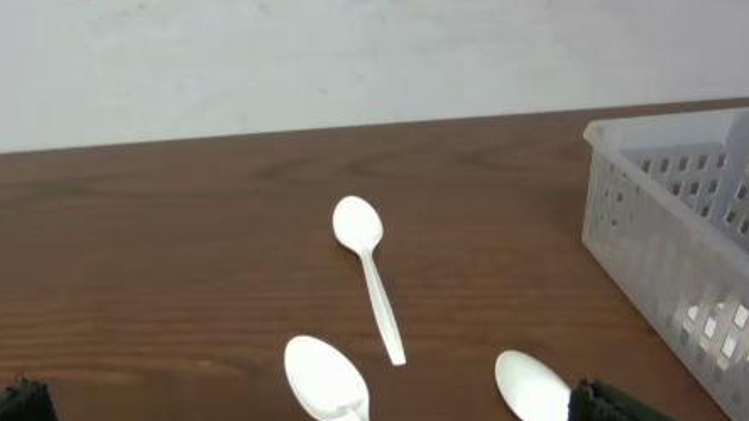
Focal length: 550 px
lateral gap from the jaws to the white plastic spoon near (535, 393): right by 12 cm
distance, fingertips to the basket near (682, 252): 28 cm
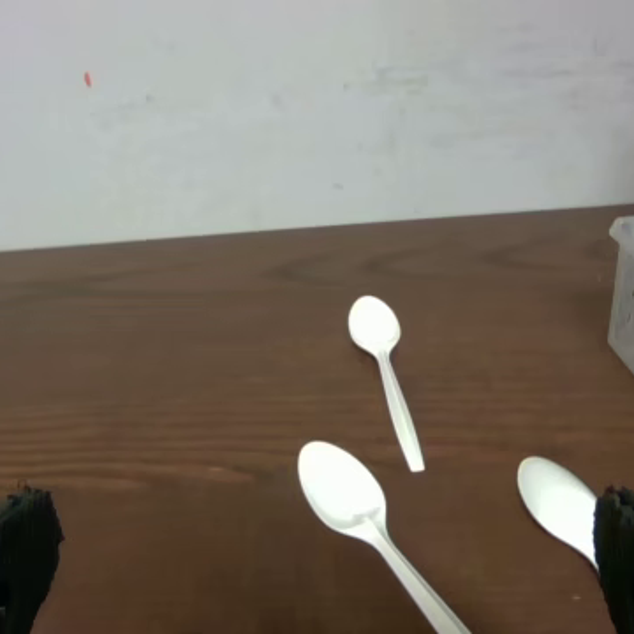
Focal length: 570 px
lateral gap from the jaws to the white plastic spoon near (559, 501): right by 12 cm
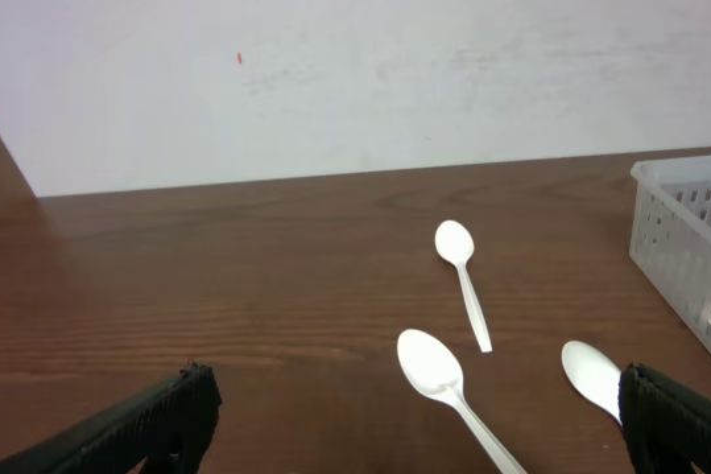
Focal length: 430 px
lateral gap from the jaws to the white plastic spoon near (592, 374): right by 12 cm
